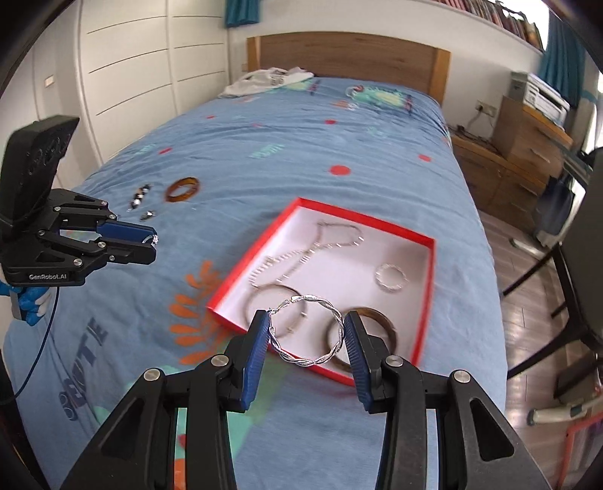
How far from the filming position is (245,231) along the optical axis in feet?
1.112

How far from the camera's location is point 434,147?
2.224ft

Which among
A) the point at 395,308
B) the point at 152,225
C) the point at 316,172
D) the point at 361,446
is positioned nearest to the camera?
the point at 361,446

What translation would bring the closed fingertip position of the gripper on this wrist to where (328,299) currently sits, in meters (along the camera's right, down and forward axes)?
(0.024, 0.012, 0.134)

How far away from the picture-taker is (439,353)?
209 mm

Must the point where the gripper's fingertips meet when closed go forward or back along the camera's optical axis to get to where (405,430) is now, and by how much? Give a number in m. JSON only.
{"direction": "back", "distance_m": 0.084}

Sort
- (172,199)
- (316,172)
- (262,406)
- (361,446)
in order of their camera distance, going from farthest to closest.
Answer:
(316,172) → (172,199) → (262,406) → (361,446)

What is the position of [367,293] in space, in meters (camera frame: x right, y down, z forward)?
(0.071, 0.042, 0.267)

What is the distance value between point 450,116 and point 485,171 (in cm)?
51.3

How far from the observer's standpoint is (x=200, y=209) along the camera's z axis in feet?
1.210

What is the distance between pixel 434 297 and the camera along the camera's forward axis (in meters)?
0.258

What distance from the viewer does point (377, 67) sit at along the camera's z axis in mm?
1160

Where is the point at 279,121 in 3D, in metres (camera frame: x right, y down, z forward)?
(-0.097, -0.474, 0.714)

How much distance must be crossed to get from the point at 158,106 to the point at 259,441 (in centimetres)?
184.3

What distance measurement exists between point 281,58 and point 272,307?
1.959 m

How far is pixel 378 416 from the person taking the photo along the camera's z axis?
0.553 feet

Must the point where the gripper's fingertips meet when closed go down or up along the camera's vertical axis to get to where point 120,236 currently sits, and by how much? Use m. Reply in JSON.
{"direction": "up", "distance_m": 0.054}

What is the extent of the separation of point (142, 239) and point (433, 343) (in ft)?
1.015

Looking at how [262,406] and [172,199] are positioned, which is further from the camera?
[172,199]

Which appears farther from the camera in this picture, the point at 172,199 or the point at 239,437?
the point at 172,199

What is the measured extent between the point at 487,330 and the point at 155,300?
0.440m

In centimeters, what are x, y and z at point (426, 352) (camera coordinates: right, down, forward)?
(12.8, 10.2, 21.2)

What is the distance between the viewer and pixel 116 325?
22.8cm

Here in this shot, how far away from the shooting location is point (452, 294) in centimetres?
26.0

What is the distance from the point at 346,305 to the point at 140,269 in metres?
0.298

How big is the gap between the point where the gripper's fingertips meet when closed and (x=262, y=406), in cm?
12.0
